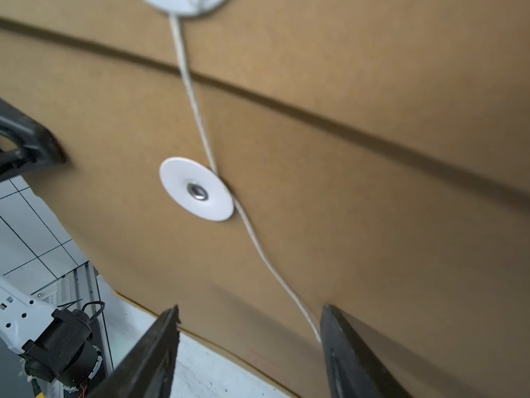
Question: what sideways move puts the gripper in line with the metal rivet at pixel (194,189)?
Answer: left: 0.7in

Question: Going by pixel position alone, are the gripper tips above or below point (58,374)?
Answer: above

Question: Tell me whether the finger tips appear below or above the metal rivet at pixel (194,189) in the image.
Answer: below

